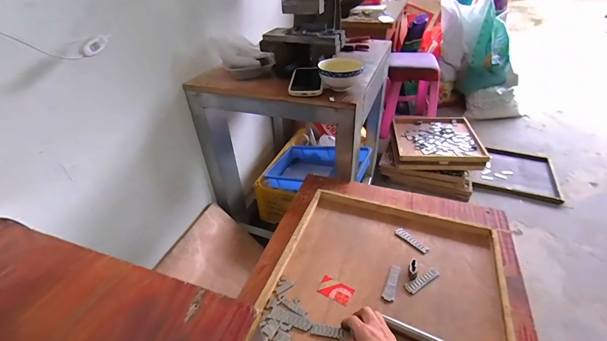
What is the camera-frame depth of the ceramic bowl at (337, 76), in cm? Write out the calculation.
Edges: (317, 67), (364, 67)
Physical span across the line of sight ~ 11.4 cm
Apparent span = 364 - 317 = 47 px
Focal length ~ 290 px
Distance from the camera = focal length * physical span / apparent span = 290 * 11.4 / 47 = 70.3 cm
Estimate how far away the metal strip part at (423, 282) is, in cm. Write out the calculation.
Edges: (406, 291), (435, 270)
Physical span across the line of sight ~ 6.8 cm
Apparent span = sqrt((435 - 406)**2 + (291 - 270)**2) = 36 px
Distance from the camera = focal length * physical span / apparent span = 290 * 6.8 / 36 = 54.8 cm
